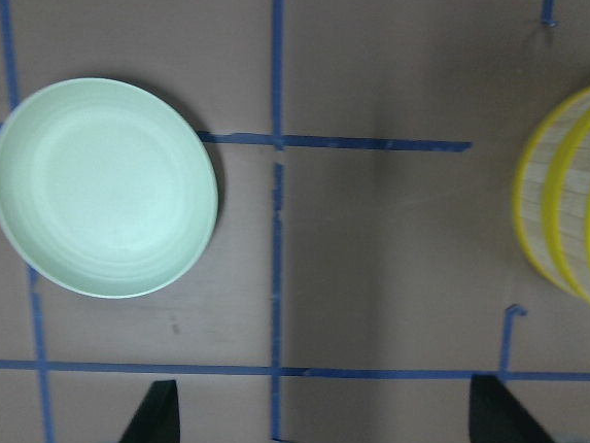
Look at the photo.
Looking down the gripper's axis, the fingertips are behind the pale green plate at column 101, row 176 by 299 millimetres.
To line up with the pale green plate at column 101, row 176, the gripper must shift left.
